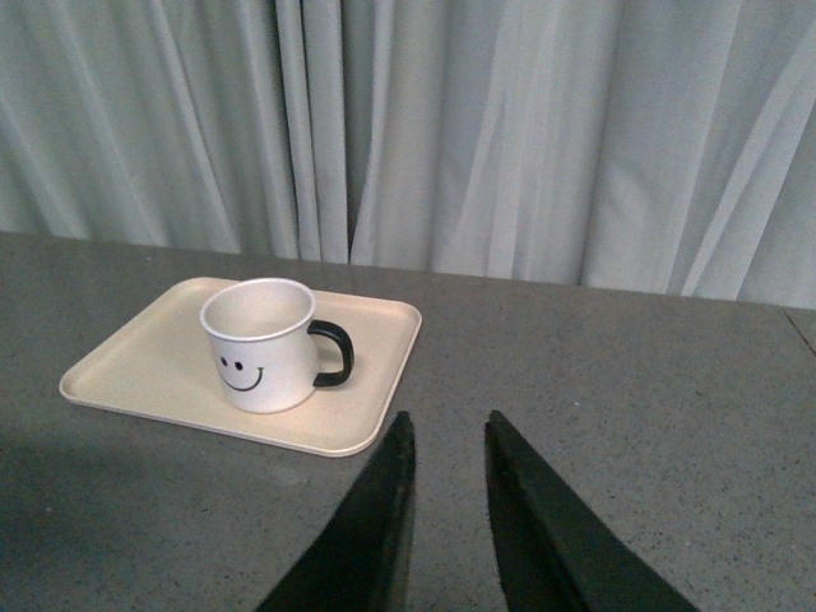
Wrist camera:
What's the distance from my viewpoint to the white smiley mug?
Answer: 18.5 inches
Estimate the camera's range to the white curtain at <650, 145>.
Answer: 20.2 inches
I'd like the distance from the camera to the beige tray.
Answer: 19.8 inches
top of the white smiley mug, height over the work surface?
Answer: 3.6 inches
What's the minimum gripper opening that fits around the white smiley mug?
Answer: 3.9 inches
